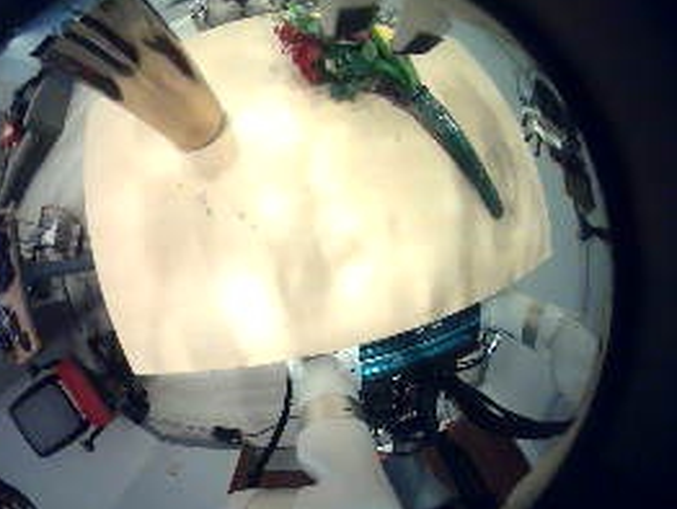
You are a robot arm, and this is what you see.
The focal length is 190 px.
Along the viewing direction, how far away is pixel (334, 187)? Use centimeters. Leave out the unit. 29.5
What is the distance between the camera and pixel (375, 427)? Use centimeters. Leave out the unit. 41.3
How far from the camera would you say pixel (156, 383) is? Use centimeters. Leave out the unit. 75.9
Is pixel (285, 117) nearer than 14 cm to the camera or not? No
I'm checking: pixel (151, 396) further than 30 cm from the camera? Yes
